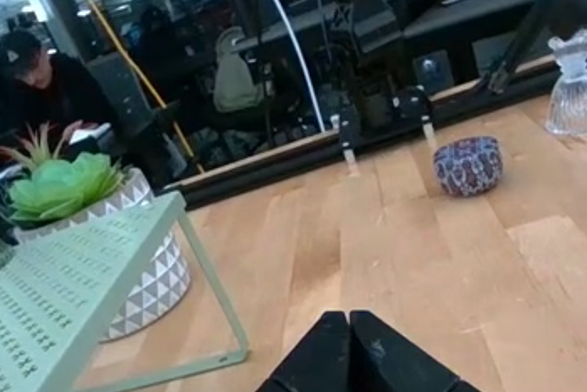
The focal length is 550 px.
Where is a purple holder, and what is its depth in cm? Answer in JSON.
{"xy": [468, 165], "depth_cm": 50.8}
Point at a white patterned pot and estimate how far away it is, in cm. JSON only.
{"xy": [158, 291], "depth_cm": 53.0}
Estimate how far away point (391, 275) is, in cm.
45.5
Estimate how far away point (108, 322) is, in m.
0.255
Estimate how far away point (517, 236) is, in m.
0.438
